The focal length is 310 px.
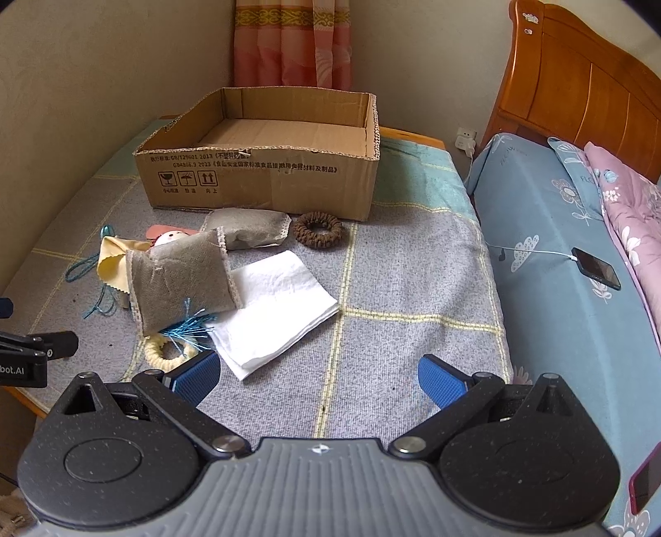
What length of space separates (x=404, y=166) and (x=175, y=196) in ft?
0.974

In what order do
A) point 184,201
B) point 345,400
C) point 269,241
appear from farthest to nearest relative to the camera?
point 184,201, point 269,241, point 345,400

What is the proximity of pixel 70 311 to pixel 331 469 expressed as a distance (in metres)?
0.301

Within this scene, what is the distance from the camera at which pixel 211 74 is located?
641 millimetres

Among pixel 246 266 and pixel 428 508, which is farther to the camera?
pixel 246 266

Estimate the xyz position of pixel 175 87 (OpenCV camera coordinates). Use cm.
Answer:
(-31.9, -43.0, 52.0)

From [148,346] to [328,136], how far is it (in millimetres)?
363

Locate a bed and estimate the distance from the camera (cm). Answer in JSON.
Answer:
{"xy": [557, 256], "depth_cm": 52.2}

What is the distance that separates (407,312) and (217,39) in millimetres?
832

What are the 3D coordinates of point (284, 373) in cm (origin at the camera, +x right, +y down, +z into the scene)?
(-2.6, 6.4, 21.2)

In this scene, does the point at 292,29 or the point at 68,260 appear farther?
the point at 292,29

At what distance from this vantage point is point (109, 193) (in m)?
0.336

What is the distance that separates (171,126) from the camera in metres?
0.310

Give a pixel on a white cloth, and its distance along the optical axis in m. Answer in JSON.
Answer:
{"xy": [277, 305], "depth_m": 0.237}

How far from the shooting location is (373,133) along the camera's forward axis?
1.012ft

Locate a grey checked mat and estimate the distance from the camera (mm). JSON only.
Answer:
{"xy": [413, 281], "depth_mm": 270}

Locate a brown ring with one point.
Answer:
[318,229]

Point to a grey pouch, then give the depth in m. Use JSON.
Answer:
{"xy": [181, 281], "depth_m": 0.207}

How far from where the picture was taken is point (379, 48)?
914mm

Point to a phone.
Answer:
[596,269]

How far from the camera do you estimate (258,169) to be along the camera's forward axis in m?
0.268

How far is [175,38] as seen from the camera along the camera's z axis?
44.1 centimetres

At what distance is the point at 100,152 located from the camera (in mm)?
378
